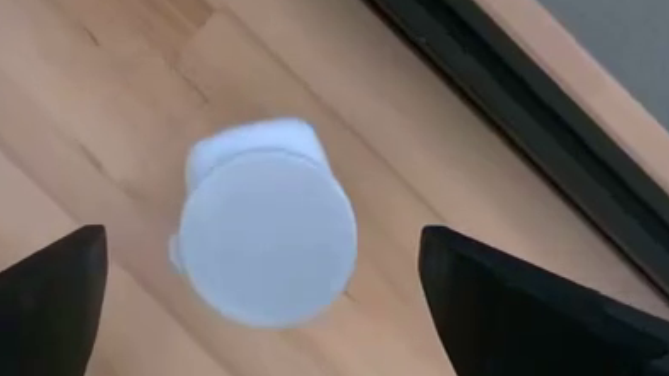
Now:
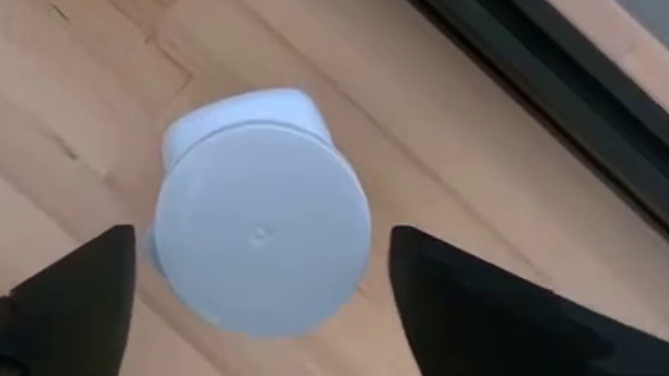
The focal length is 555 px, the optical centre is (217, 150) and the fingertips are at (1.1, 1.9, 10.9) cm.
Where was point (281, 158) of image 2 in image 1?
[287, 181]
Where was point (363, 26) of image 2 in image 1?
[361, 62]
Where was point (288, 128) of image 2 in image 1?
[295, 156]
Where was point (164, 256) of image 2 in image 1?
[188, 260]
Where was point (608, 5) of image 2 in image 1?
[582, 59]
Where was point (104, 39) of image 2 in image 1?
[131, 63]
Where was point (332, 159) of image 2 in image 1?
[328, 184]
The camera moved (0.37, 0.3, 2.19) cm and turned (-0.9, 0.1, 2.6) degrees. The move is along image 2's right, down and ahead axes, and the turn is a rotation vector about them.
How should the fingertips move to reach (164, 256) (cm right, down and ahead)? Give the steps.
Match in image 1: (188, 260)
Lens distortion: small
Without the rotation = (188, 260) rotated by (0.9, -0.1, -2.6) degrees = (192, 252)
Parallax in x = 192 - 164 = 28 px
Pixels from centre = 192 - 217 = -25 px
Depth = (focal length × move right - pixels from centre × move ahead) / parallax = (555 × 0.37 - (-25) × 2.19) / 28 = (205.35 - (-54.75)) / 28 = 260.1 / 28 = 9.3 cm
Right of the camera = (x - centre x) × depth / focal length = (164 - 217) × 9.3 / 555 = -0.9 cm
Down from the camera = (y - centre y) × depth / focal length = (256 - 150) × 9.3 / 555 = 1.8 cm
From the fingertips = (right, down, depth) - fingertips = (-0.9, 1.8, 9.3) - (1.1, 1.9, 10.9) = (-2.0, -0.1, -1.6) cm
Between the fingers? yes
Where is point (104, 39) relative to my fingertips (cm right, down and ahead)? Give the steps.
Match in image 1: (131, 63)
Lens distortion: small
Without the rotation = (131, 63) rotated by (0.9, -0.1, -2.6) degrees = (126, 58)
Parallax in x = 126 - 104 = 22 px
Pixels from centre = 126 - 217 = -91 px
Depth = (focal length × move right - pixels from centre × move ahead) / parallax = (555 × 0.37 - (-91) × 2.19) / 22 = (205.35 - (-199.29)) / 22 = 404.64 / 22 = 18.4 cm
Right of the camera = (x - centre x) × depth / focal length = (104 - 217) × 18.4 / 555 = -3.7 cm
Down from the camera = (y - centre y) × depth / focal length = (39 - 150) × 18.4 / 555 = -3.7 cm
From the fingertips = (right, down, depth) - fingertips = (-3.7, -3.7, 18.4) - (1.1, 1.9, 10.9) = (-4.8, -5.6, 7.5) cm
Between the fingers? no
